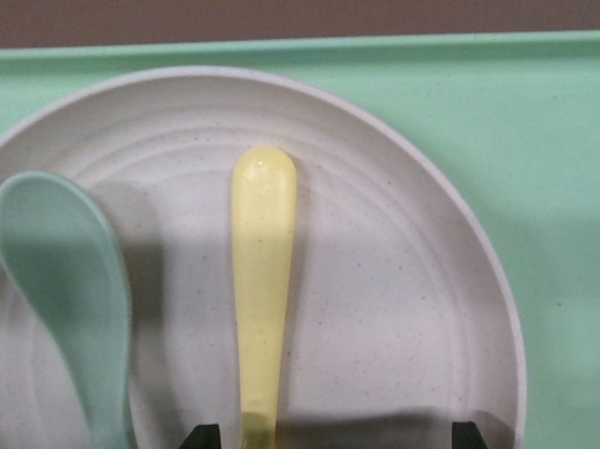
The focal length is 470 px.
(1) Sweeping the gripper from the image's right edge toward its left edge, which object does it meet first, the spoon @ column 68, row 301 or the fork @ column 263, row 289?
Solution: the fork
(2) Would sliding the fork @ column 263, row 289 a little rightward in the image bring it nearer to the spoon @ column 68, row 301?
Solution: no
